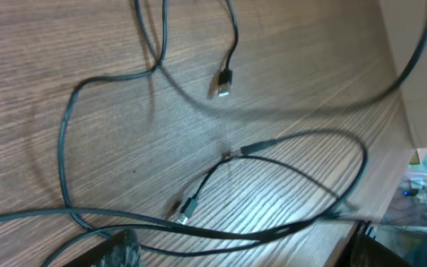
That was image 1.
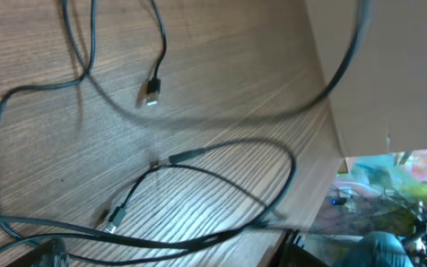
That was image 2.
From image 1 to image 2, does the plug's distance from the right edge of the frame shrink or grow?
grow
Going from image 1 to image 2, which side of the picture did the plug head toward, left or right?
left
